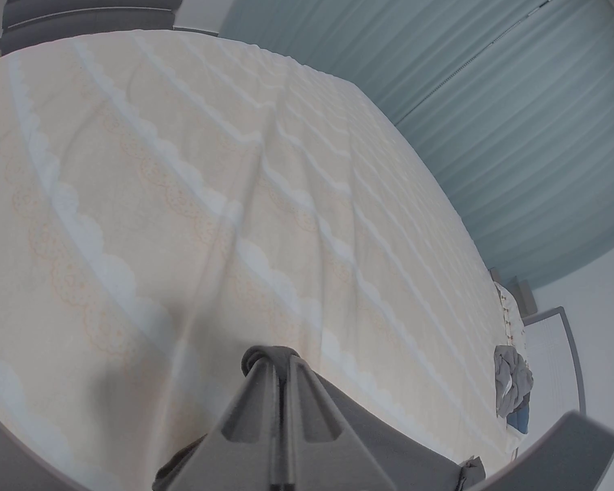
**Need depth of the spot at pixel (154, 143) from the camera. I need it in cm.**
11.9 cm or so.

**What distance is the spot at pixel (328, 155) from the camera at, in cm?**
It's about 27.0 cm away.

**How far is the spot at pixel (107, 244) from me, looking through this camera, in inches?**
Roughly 3.0 in.

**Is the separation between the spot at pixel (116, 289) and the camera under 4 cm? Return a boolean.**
false

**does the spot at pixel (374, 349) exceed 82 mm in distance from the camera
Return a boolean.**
true

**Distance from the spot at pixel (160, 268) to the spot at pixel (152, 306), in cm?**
About 2.0 cm, straight-line.

